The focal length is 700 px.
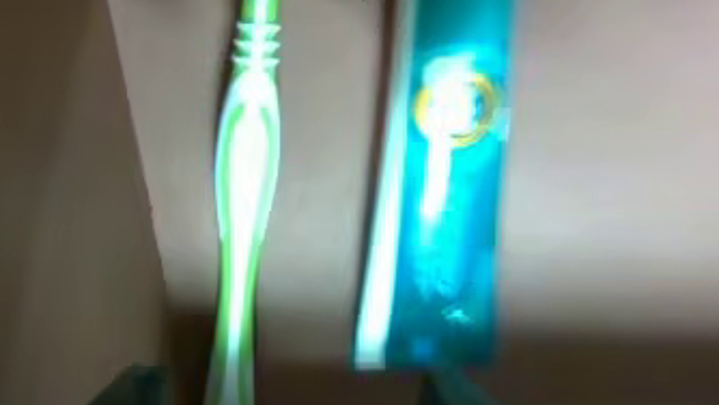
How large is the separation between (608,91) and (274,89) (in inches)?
2.73

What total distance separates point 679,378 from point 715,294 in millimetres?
24

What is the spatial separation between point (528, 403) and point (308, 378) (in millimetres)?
55

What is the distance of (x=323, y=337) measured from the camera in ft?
0.570

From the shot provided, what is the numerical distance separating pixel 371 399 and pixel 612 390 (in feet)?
0.193

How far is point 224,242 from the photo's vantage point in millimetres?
159

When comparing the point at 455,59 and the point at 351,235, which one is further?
the point at 351,235

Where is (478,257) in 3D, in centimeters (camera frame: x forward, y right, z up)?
(16.0, 2.6, -1.2)

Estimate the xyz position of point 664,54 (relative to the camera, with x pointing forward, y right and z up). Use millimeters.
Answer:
(148, 61, 30)

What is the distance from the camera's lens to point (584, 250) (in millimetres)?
166

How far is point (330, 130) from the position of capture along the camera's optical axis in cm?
15.1

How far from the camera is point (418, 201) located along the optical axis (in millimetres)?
153

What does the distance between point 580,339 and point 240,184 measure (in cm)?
9.0

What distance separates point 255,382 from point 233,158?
0.062 metres

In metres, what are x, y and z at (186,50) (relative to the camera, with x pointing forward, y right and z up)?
(0.143, -0.037, 0.032)

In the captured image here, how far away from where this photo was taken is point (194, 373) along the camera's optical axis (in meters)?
0.177

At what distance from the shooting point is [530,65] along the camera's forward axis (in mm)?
147

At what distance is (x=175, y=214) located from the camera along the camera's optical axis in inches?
6.25

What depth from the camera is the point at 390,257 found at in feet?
0.527

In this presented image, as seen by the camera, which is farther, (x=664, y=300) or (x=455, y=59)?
(x=664, y=300)

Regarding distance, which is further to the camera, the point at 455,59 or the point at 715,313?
the point at 715,313
